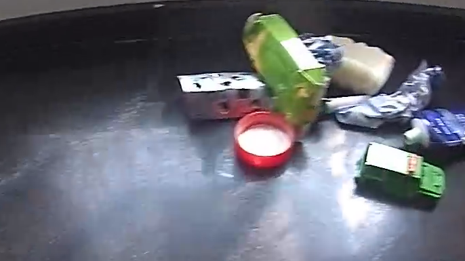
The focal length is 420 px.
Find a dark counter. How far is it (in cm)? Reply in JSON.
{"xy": [110, 227], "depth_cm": 31.3}
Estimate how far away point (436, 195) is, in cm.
32.7
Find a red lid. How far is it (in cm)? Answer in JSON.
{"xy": [264, 142], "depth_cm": 36.6}
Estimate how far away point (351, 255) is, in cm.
30.7
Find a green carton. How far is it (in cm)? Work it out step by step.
Position in the image: (285, 68)
Edge pixels: (264, 85), (308, 48)
Size in pixels = √((308 − 264)² + (85 − 48)²) = 57 px
Real size ≈ 5.3 cm
Depth = focal length × real size ÷ size in pixels = 420 × 5.3 ÷ 57 = 39.1 cm
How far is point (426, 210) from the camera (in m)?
0.333
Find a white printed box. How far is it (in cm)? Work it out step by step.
Position in the image: (221, 95)
Edge pixels: (180, 99), (266, 92)
Size in pixels = √((266 − 180)² + (99 − 92)²) = 86 px
Real size ≈ 8.0 cm
Depth = focal length × real size ÷ size in pixels = 420 × 8.0 ÷ 86 = 39.1 cm
